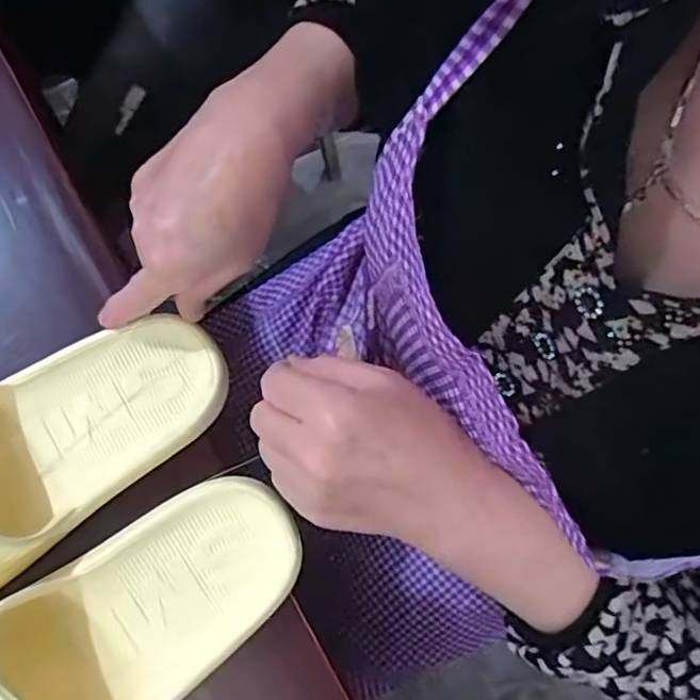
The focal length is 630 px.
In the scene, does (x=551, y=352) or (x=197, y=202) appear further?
(x=197, y=202)

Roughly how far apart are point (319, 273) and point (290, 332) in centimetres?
6.2

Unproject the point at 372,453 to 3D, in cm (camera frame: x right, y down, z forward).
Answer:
(0.8, 4.7, 28.6)

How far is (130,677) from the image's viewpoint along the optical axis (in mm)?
329

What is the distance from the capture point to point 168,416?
1.215 feet

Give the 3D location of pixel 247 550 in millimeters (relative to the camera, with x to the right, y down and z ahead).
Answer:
(-61, 116, 357)

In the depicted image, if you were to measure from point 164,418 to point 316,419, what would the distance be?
128 millimetres

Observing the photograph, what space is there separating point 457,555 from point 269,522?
10.9cm

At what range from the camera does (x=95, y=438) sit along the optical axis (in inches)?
14.27

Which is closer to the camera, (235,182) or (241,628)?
(235,182)

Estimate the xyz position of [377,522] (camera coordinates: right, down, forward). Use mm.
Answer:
(11, 83, 306)

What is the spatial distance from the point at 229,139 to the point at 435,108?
105 millimetres

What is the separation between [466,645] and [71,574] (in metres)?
0.404

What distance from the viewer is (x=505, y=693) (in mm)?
1136

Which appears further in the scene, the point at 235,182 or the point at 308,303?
the point at 308,303

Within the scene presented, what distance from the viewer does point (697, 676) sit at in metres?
0.314

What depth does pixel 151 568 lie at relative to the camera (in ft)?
1.149

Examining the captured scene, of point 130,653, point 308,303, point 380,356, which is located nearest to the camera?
point 130,653

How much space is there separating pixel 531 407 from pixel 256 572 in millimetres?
179

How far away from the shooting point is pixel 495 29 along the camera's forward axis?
0.733 feet

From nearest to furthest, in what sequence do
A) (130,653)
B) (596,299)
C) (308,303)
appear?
(596,299) < (130,653) < (308,303)

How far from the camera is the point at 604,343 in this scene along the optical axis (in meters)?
0.233

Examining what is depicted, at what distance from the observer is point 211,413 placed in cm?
37.6
